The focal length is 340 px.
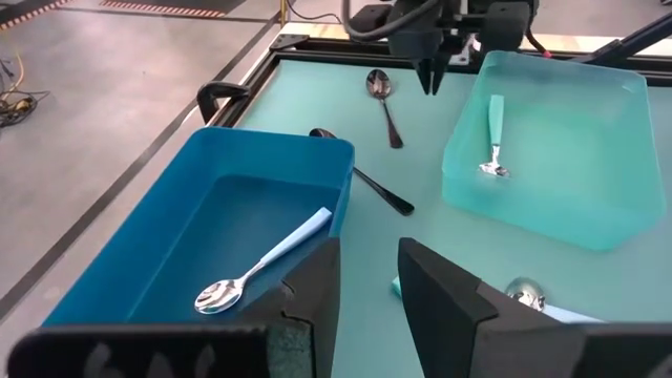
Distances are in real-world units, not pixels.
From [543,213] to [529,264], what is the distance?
5.2 centimetres

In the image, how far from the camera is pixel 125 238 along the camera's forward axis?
301 millimetres

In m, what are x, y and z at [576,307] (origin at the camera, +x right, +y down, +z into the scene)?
(0.207, 0.100, 0.293)

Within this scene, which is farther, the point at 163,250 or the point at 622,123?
the point at 622,123

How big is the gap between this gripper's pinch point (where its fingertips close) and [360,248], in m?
0.24

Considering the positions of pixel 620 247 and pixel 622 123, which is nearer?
pixel 620 247

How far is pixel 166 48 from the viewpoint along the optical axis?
262.6 cm

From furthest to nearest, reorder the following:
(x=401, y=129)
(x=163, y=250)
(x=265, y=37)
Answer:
(x=265, y=37)
(x=401, y=129)
(x=163, y=250)

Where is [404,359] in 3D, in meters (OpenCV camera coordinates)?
(0.053, 0.135, 0.273)

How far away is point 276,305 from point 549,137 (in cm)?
47.9

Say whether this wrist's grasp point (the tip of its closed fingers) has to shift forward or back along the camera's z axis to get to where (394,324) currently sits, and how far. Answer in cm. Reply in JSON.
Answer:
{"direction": "forward", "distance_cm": 18.3}

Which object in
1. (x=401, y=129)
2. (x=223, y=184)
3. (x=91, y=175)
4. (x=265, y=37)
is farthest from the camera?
(x=265, y=37)

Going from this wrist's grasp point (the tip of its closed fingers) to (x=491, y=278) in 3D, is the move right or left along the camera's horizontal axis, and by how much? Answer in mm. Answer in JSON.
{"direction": "right", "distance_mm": 132}

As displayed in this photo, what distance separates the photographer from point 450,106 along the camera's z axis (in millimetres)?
495

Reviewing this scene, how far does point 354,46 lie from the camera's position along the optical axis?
612mm

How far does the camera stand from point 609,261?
0.32m

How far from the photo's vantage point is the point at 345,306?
30.6cm

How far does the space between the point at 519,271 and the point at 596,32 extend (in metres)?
3.15

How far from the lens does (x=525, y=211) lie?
1.114ft

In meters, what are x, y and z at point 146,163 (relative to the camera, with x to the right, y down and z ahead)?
(-1.003, -0.150, 1.759)

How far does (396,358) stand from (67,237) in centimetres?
171.1

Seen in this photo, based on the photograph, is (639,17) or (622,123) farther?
(639,17)

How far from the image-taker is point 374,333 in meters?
0.29

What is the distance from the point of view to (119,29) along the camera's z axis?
114.11 inches

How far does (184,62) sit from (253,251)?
2.56 metres

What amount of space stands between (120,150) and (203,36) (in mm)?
1374

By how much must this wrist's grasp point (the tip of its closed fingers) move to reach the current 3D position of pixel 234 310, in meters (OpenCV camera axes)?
(-0.104, 0.088, 0.196)
